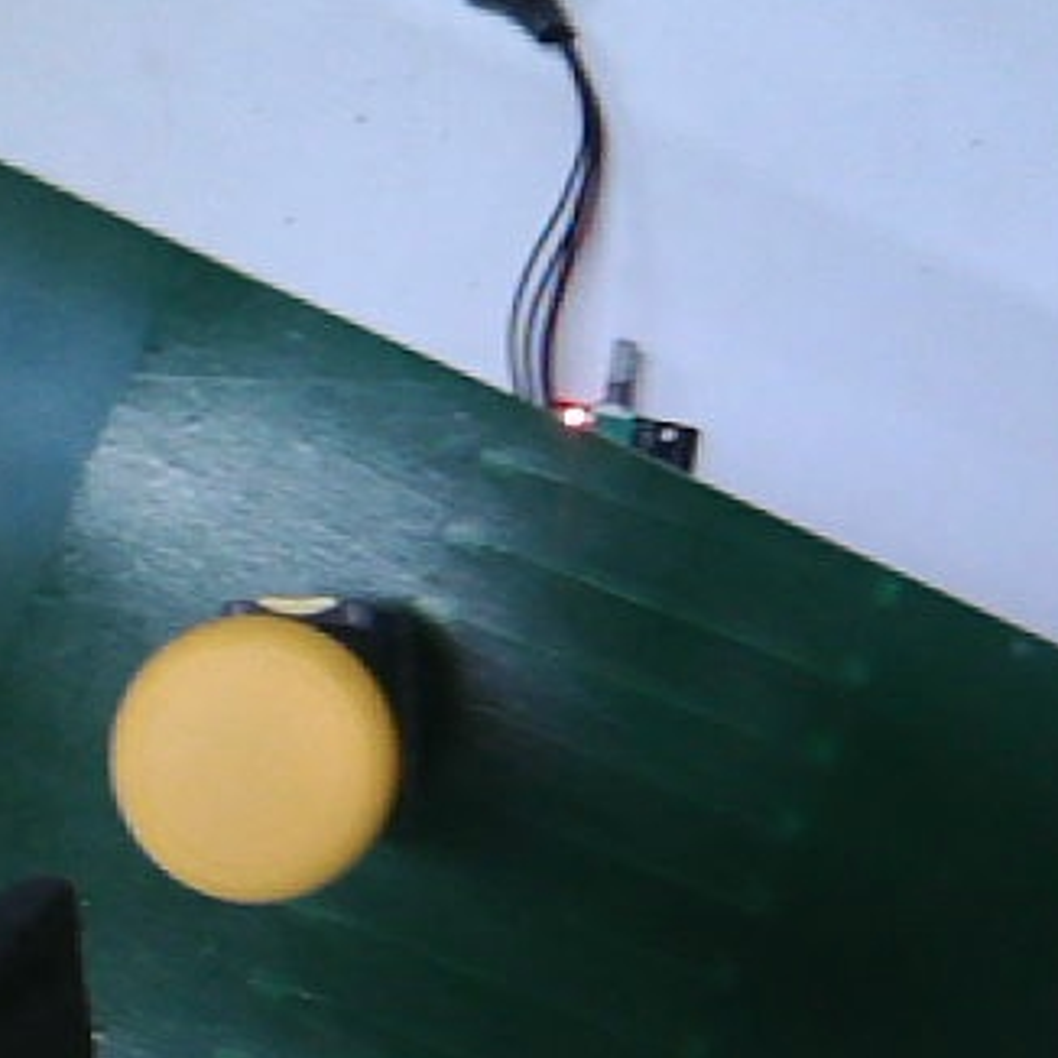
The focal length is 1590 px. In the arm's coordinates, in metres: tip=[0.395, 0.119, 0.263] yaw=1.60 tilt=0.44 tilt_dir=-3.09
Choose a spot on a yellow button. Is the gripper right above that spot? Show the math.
Yellow button: pixel (254, 754)
Spot straight below the gripper: (620, 813)
Gap right in the picture ≈ -0.043 m
Gap up in the picture ≈ 0.015 m
Picture right, in the arm's axes = (cos(yaw), sin(yaw)) = (cos(1.60), sin(1.60)) = (-0.029, 1.000)
Picture up, in the arm's axes = (-sin(yaw), cos(yaw)) = (-1.000, -0.029)
Move = gap right × picture right + gap up × picture up = -0.043 × (-0.029, 1.000) + 0.015 × (-1.000, -0.029) = (-0.014, -0.043) m
Target = tip + move = (0.395, 0.119) + (-0.014, -0.043) = (0.381, 0.076) m
Distance to move = √((-0.014)² + (-0.043)²) = 0.045 m
Lined up (within 0.02 m)? 0.045 ≥ 0.02, so no
